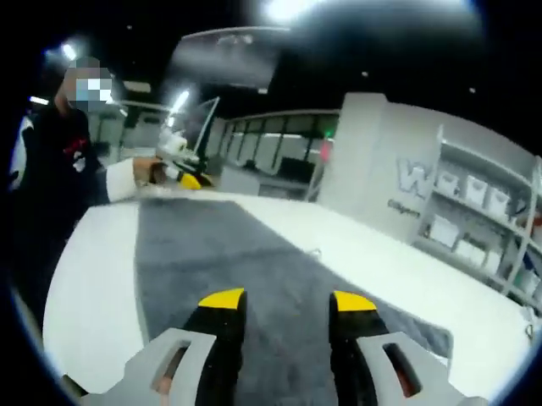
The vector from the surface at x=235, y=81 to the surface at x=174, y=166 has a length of 0.42 metres.
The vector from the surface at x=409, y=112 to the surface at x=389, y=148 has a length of 0.74 metres.
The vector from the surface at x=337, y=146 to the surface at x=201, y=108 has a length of 2.45 metres.
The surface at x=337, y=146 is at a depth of 2.68 metres.
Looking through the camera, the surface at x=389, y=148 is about 2.27 metres away.
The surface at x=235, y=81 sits 0.54 metres from the camera.
